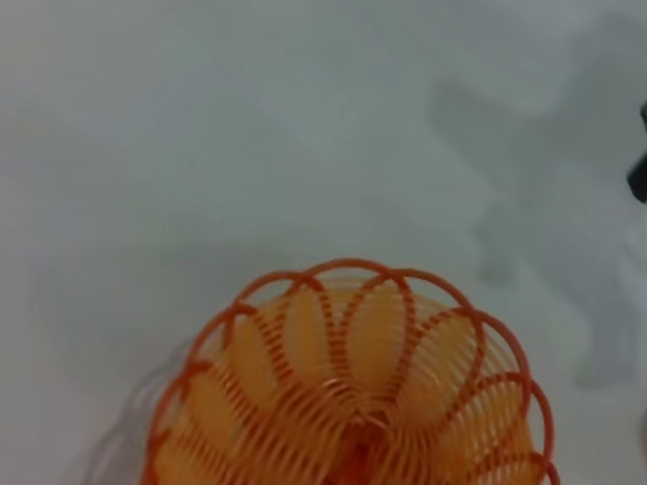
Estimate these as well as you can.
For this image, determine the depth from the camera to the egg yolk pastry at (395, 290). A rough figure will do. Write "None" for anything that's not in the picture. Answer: None
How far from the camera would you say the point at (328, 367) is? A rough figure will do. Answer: 37cm.
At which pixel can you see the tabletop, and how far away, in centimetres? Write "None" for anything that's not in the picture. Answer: (136, 51), 49cm
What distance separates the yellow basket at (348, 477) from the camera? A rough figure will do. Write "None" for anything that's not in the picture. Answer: 35cm.
